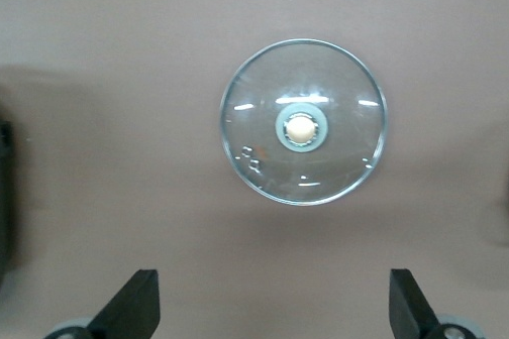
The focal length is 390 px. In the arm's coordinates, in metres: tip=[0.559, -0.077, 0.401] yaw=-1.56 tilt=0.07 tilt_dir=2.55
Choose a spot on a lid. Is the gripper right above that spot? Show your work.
Lid: at (304, 108)
Spot straight below the gripper: (304, 133)
Offset right in the picture ≈ 0.001 m
Offset up in the picture ≈ 0.035 m
Picture right, in the arm's axes = (cos(yaw), sin(yaw)) = (cos(-1.56), sin(-1.56)) = (0.011, -1.000)
Picture up, in the arm's axes = (-sin(yaw), cos(yaw)) = (1.000, 0.011)
Move = offset right × picture right + offset up × picture up = 0.001 × (0.011, -1.000) + 0.035 × (1.000, 0.011) = (0.035, -0.001) m
New position = tip + move = (0.559, -0.077) + (0.035, -0.001) = (0.594, -0.078) m
Distance to move = √(0.035² + (-0.001)²) = 0.035 m
Lined up (within 0.02 m)? 0.035 ≥ 0.02, so no
